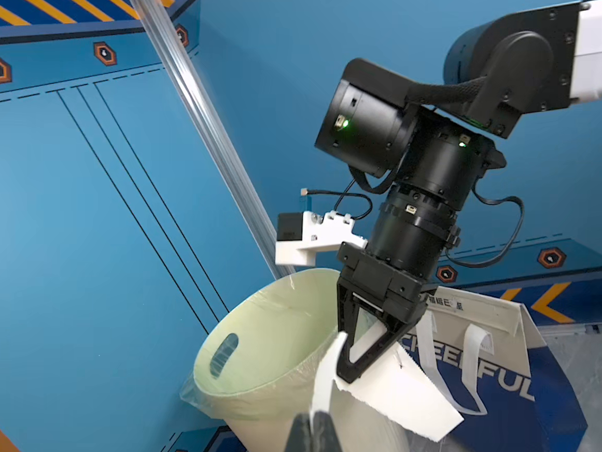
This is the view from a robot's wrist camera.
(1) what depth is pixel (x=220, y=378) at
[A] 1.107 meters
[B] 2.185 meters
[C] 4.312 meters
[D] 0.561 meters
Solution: D
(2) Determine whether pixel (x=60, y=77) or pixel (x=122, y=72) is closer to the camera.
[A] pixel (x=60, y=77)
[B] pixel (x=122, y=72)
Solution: A
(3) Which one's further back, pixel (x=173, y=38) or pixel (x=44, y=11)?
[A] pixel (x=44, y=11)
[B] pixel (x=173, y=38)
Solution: B
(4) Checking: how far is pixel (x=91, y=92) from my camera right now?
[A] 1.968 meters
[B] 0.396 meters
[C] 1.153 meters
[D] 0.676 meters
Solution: D
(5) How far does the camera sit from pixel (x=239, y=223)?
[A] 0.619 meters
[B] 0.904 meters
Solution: B
